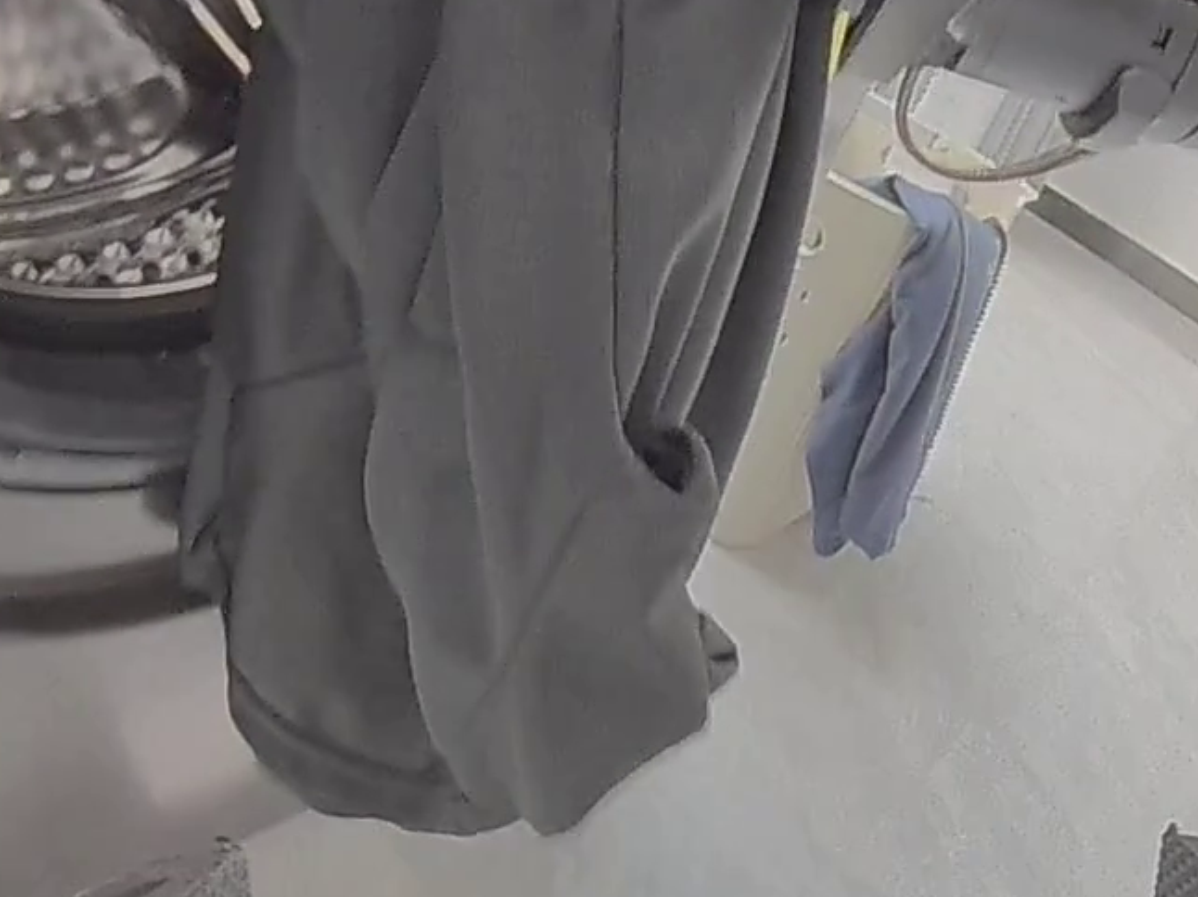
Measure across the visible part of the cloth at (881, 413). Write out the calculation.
True span: about 29.0 cm
Edges: (835, 550), (953, 201)
Span in pixels = sqrt((953 - 835)^2 + (550 - 201)^2) = 368 px
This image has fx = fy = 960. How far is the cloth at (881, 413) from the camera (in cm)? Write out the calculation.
Distance from the camera = focal length * true span / span in pixels = 960 * 29.0 / 368 = 75.7 cm
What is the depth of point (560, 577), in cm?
19.0
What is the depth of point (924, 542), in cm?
100.1
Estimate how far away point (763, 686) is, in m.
0.742
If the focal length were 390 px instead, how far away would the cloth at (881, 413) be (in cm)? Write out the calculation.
Distance from the camera = focal length * true span / span in pixels = 390 * 29.0 / 368 = 30.7 cm
